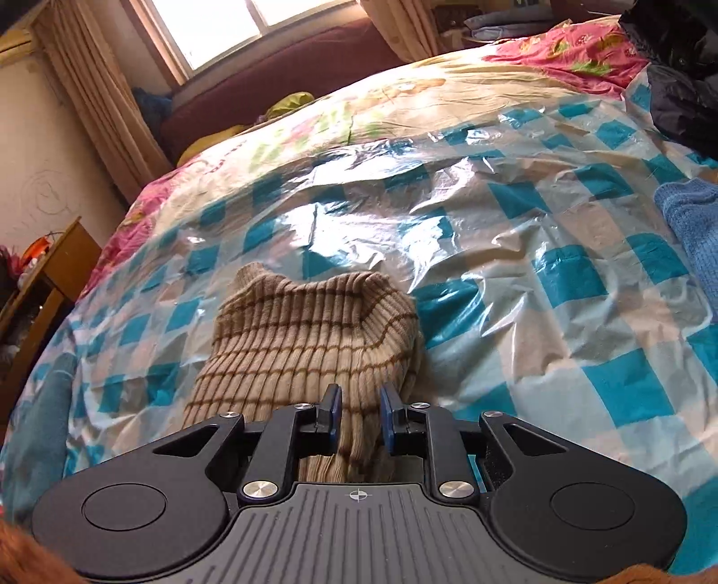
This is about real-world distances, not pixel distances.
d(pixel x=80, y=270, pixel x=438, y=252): 162.4 cm
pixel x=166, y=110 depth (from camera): 175.5 cm
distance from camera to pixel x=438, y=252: 30.4 cm
